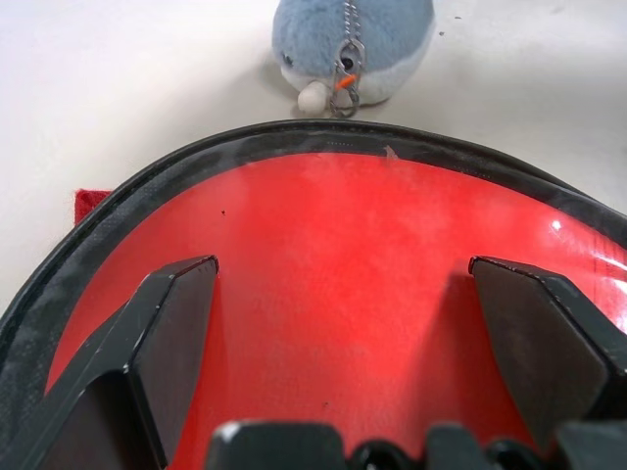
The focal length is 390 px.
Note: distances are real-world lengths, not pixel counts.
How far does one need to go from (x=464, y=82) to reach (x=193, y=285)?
173mm

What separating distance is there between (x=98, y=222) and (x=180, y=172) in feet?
0.10

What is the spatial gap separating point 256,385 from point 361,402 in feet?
0.08

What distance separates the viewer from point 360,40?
0.15 m

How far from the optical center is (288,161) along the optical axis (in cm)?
13.4

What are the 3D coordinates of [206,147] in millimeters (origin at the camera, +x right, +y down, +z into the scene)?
(-39, -32, 140)

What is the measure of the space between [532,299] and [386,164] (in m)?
0.07

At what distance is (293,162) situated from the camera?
5.26 inches

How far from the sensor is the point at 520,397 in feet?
0.27

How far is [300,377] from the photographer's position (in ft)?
0.31

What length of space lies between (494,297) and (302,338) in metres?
0.05

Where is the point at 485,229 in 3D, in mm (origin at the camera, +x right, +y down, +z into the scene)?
(52, -2, 116)

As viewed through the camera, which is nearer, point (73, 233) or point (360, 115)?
point (73, 233)

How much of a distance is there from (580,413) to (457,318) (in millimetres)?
38

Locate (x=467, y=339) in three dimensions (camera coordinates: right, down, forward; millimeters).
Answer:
(39, 26, 97)

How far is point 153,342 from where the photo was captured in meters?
0.06

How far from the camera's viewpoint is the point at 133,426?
0.06 m

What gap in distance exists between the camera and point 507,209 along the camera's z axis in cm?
12.0

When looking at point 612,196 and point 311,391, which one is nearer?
point 311,391

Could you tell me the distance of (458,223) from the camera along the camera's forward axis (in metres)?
0.12
